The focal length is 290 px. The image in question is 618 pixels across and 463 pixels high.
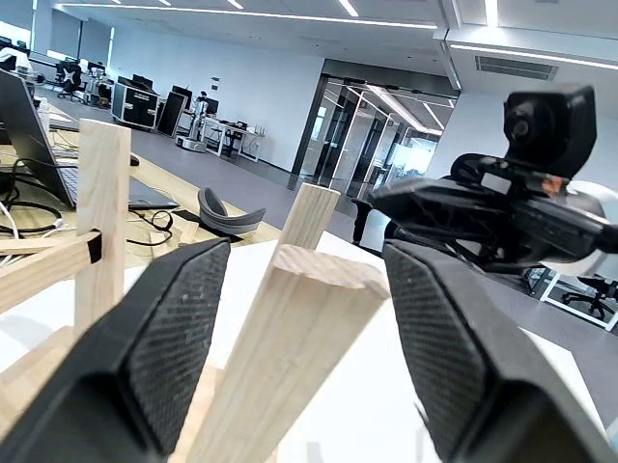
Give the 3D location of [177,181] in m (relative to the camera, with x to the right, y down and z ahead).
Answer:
(-0.452, -0.199, 1.021)

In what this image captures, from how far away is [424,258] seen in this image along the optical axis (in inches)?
2.94

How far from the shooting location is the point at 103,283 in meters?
0.188

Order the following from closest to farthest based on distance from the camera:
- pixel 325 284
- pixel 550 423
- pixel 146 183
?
1. pixel 550 423
2. pixel 325 284
3. pixel 146 183

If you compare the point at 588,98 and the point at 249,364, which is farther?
the point at 588,98

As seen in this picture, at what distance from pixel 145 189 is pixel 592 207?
2.951ft

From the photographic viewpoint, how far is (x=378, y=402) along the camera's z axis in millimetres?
362

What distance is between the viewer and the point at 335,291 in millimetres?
106

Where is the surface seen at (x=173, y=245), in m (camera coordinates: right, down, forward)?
(-0.268, 0.013, 0.587)

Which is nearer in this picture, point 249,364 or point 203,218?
point 249,364

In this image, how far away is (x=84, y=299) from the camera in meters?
0.193

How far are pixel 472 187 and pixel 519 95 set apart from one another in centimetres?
7.8

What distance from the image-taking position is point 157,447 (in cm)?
6.1

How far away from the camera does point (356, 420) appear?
329 mm

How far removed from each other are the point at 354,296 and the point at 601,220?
157 millimetres

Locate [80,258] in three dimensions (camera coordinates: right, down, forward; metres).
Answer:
(-0.136, 0.012, 0.176)

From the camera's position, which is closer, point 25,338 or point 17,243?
point 25,338

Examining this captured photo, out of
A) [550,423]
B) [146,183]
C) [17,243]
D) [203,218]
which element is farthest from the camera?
[146,183]

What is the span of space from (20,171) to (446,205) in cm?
90.6

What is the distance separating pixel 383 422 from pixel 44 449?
37.0 cm

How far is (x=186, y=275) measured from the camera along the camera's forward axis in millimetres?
71

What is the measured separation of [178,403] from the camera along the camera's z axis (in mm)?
68

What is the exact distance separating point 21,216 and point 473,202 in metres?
0.696
